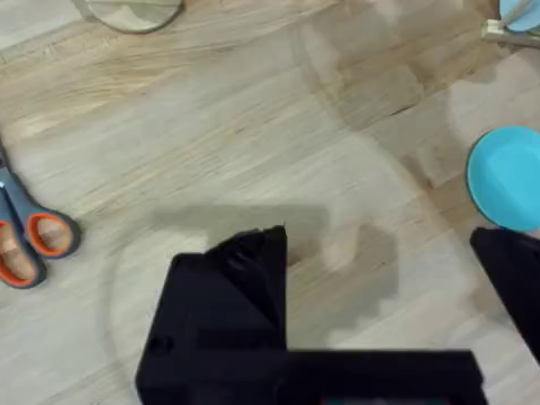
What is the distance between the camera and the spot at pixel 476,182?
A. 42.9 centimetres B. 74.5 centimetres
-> A.
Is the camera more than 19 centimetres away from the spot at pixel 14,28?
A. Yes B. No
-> A.
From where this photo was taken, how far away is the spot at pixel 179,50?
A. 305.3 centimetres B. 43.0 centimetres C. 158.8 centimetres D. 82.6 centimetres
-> B.
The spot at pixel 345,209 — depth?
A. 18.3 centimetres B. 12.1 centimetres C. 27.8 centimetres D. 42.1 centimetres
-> D.
